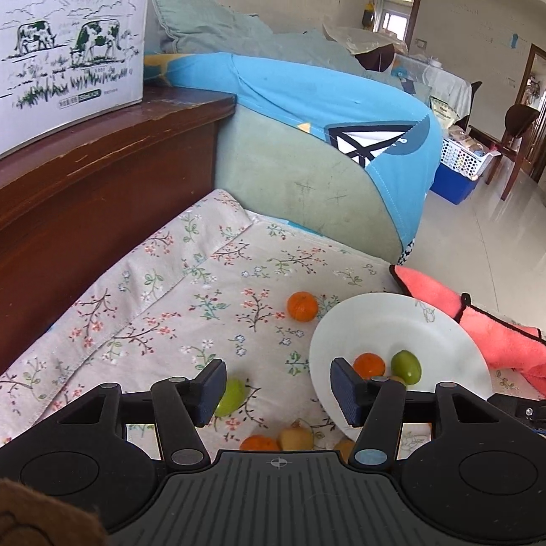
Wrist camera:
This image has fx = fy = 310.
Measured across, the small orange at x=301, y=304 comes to 33 mm.
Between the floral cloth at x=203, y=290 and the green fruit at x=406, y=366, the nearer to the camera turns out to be the green fruit.
